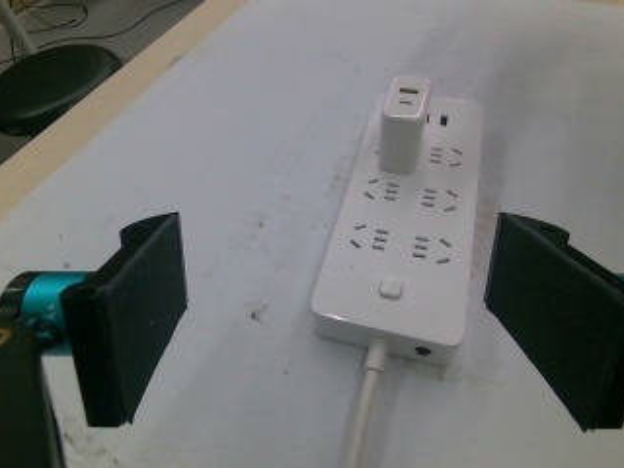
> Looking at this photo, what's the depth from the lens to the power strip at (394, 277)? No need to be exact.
25 cm
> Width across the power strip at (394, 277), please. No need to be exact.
9 cm
